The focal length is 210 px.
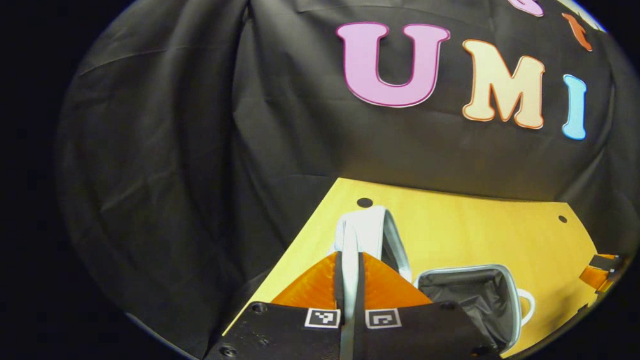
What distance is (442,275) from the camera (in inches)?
12.61

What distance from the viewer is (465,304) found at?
26.3 centimetres

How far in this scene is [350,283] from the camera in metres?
0.100

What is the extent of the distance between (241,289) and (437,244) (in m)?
0.935

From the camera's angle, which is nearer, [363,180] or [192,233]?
[192,233]

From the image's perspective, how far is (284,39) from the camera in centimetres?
52.3

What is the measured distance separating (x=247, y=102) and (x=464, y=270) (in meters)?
0.874

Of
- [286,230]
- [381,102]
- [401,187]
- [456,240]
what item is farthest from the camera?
[286,230]

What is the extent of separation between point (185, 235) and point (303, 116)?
0.631 metres

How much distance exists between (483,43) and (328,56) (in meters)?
0.486

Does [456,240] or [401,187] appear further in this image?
[401,187]

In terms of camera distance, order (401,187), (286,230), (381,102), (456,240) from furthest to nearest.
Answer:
(286,230) → (401,187) → (381,102) → (456,240)

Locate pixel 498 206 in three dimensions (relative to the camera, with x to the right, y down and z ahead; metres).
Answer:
(0.638, 0.127, 0.526)

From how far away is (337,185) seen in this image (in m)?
0.764

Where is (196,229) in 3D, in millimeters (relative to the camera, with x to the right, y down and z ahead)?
(-448, 201, 614)

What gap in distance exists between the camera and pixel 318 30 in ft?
1.551

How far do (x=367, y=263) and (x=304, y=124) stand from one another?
661 millimetres

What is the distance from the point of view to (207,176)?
64.7 cm

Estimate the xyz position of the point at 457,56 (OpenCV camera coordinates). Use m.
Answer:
(0.371, -0.396, 0.372)

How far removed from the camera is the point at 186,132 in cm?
52.2

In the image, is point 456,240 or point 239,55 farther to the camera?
point 239,55

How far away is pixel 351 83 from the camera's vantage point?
54.9 centimetres

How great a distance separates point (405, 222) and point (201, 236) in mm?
705
